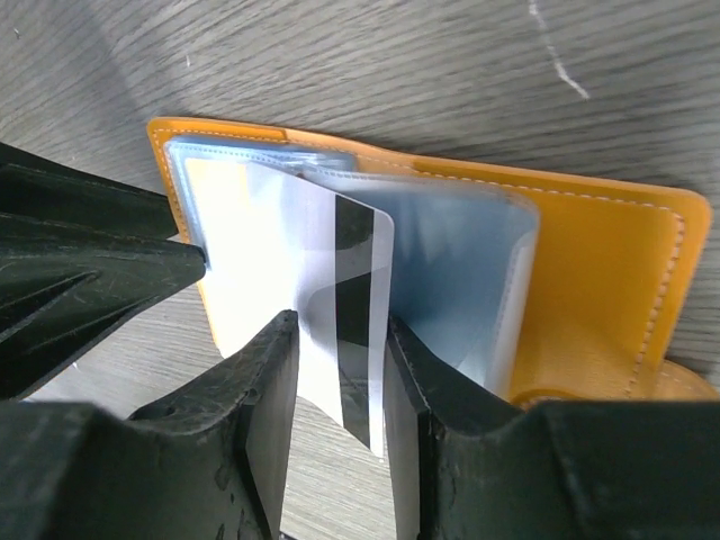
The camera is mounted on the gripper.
[request] Fingertips to the card holder at (621,235), what's the distance?
[reply] approx 0.082 metres
